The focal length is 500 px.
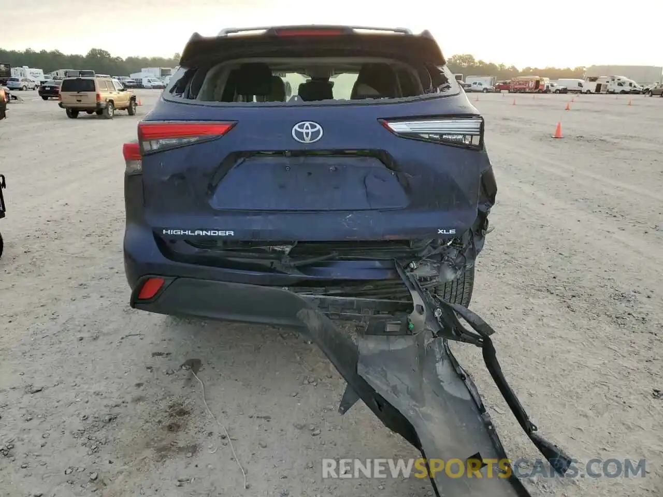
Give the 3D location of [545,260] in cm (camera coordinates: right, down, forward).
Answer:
(206, 12, 483)

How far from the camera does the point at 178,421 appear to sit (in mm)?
2590

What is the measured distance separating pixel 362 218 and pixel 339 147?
339 mm

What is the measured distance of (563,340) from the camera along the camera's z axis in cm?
336

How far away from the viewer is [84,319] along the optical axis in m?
3.63

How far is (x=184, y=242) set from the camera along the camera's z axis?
247cm

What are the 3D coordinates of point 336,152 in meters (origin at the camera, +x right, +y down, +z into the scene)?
(0.02, -0.44, 2.28)

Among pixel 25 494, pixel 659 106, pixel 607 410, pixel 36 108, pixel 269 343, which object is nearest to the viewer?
pixel 25 494

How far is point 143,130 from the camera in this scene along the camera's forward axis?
2.38m

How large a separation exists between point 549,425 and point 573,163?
8.92 metres

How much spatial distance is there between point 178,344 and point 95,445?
1.01 m

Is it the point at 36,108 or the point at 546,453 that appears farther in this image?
the point at 36,108

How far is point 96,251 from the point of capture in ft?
16.6

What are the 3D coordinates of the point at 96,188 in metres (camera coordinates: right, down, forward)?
(-3.74, -0.95, 7.96)

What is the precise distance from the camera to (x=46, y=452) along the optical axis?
2.34m

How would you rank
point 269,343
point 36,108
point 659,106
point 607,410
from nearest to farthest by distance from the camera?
point 607,410 → point 269,343 → point 36,108 → point 659,106

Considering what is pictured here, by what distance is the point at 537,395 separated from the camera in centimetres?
279

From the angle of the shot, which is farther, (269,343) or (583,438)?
(269,343)

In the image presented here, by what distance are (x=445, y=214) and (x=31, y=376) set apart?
2.54 meters

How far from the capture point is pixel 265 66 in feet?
9.87

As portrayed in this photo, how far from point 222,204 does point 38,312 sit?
2.28 metres

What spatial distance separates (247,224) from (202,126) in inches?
19.4

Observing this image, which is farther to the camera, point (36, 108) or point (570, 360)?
point (36, 108)
